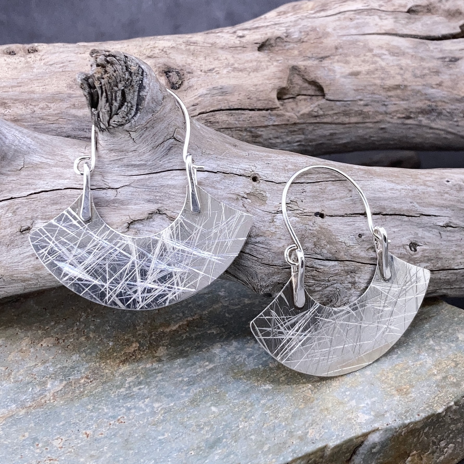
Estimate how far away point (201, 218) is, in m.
0.105
